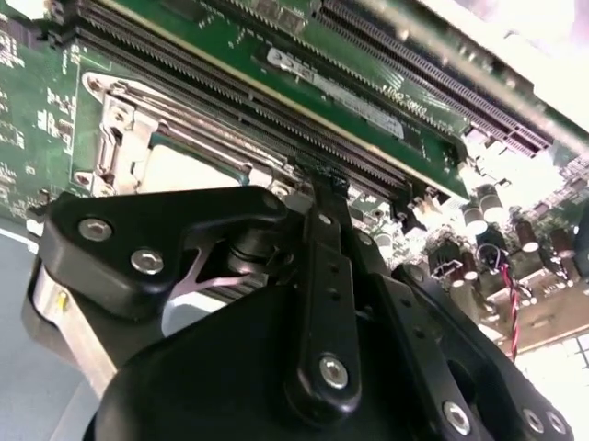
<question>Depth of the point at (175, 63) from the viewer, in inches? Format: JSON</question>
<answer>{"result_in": 4.9}</answer>
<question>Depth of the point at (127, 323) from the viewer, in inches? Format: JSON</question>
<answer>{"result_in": 2.8}</answer>
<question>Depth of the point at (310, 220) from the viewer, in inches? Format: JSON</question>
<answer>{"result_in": 4.5}</answer>
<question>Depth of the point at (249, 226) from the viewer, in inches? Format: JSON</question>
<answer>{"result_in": 4.2}</answer>
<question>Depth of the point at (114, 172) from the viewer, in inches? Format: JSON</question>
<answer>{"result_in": 6.3}</answer>
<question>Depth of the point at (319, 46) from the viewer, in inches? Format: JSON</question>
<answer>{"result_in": 4.6}</answer>
